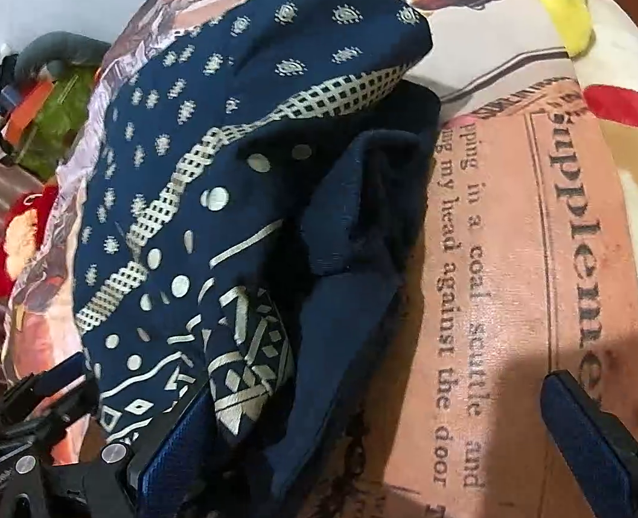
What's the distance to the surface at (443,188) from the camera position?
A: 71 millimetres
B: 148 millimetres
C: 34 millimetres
B

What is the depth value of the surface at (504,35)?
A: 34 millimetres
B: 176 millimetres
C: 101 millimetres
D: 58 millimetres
B

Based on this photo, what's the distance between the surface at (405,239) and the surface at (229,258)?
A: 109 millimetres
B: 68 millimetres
B

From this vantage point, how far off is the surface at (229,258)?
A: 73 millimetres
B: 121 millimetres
B

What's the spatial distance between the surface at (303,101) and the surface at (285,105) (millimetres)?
7 millimetres

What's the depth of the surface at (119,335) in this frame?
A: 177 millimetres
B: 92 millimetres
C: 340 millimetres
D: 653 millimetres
A

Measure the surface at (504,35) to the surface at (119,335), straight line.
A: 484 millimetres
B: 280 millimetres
B

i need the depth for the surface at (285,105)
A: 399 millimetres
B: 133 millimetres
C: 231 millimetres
B

